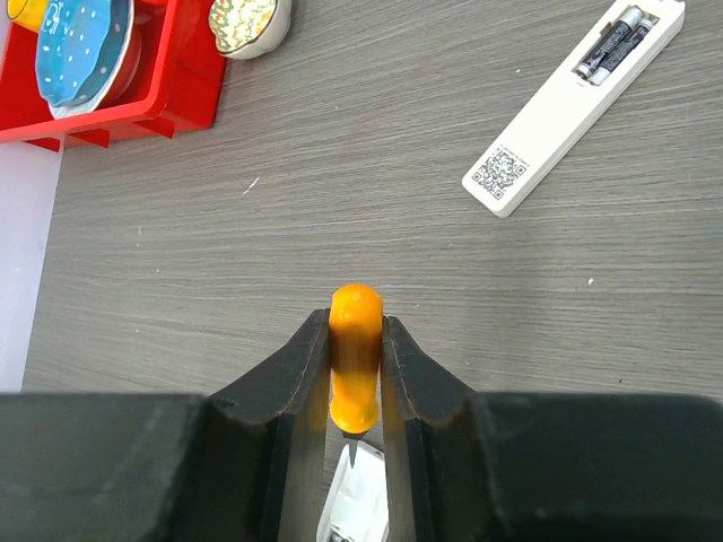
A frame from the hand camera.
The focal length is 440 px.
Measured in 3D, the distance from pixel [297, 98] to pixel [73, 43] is thirty-eight centimetres.
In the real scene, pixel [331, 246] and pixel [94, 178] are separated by forty-two centimetres, point to point.
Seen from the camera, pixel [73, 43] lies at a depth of fifty-seven centimetres.
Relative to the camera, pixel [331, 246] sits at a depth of thirty-seven centimetres.
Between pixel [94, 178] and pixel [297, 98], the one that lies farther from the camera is pixel [94, 178].
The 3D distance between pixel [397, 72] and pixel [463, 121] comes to eight centimetres.
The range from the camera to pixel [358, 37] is thirty-eight centimetres.
